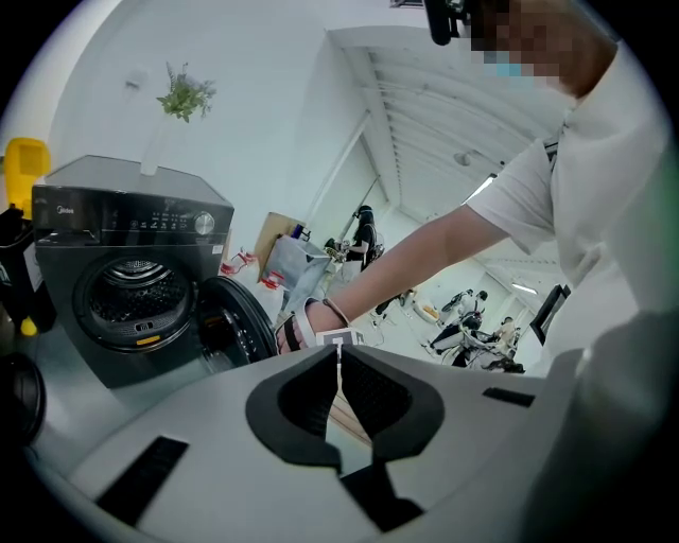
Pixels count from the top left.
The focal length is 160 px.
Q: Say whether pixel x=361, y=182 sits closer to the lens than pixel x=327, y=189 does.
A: no
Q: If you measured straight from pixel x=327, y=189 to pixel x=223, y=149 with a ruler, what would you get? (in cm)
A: 134 centimeters
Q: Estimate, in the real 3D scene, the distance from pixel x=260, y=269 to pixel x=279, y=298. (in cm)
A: 91 centimeters
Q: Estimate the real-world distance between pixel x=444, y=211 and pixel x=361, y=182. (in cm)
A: 258 centimeters
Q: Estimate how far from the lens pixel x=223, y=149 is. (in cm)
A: 76 centimeters
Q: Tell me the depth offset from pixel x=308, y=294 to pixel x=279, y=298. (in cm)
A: -92 centimeters
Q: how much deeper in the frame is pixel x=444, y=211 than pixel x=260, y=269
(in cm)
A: 204 centimeters
